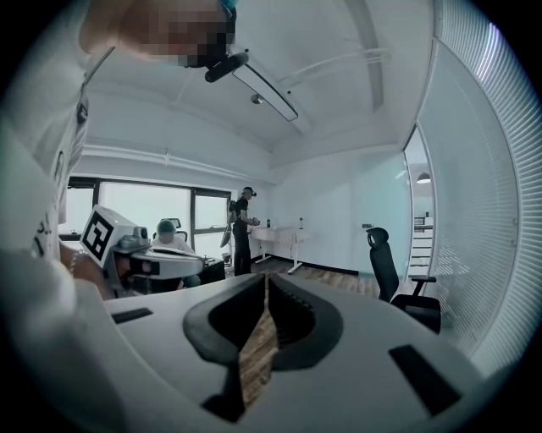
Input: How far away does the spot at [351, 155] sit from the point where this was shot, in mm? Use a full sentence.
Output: From where the picture was taken, the spot at [351, 155] is about 2273 millimetres away.
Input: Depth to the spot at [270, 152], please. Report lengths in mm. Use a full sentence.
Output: The spot at [270, 152] sits 3724 millimetres from the camera.
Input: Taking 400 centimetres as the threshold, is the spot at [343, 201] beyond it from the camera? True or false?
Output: false
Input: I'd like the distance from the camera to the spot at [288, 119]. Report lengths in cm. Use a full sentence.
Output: The estimated depth of the spot at [288, 119] from the camera is 193.2 centimetres.
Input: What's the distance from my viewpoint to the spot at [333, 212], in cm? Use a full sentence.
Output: The distance between the lens and the spot at [333, 212] is 254.0 centimetres.
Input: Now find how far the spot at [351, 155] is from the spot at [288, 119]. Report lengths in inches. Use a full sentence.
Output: A straight line from the spot at [288, 119] to the spot at [351, 155] would be 58.5 inches long.
